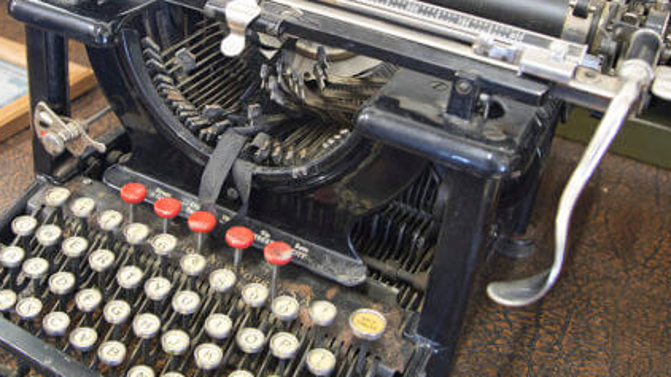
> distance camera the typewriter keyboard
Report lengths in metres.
roughly 0.580m
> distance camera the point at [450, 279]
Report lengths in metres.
roughly 0.532m
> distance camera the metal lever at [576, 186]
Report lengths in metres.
roughly 0.488m
